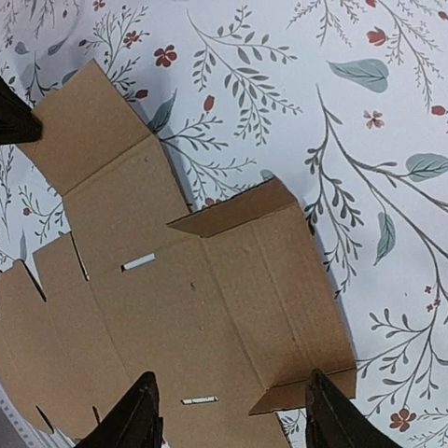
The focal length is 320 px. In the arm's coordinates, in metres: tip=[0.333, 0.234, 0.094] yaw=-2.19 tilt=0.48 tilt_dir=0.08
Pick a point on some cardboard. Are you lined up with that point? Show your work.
Cardboard: pixel (213, 299)
Going straight down, the gripper lands at: (279, 305)
Error right in the picture ≈ -0.040 m
Error up in the picture ≈ 0.001 m
Picture right, in the arm's axes = (cos(yaw), sin(yaw)) = (cos(-2.19), sin(-2.19)) = (-0.580, -0.814)
Picture up, in the arm's axes = (-sin(yaw), cos(yaw)) = (0.814, -0.580)
Move = error right · picture right + error up · picture up = -0.040 · (-0.580, -0.814) + 0.001 · (0.814, -0.580) = (0.024, 0.032) m
New position = tip + move = (0.333, 0.234) + (0.024, 0.032) = (0.357, 0.266) m
Distance to move = √(0.024² + 0.032²) = 0.040 m
Lined up (within 0.02 m)? 0.040 ≥ 0.02, so no
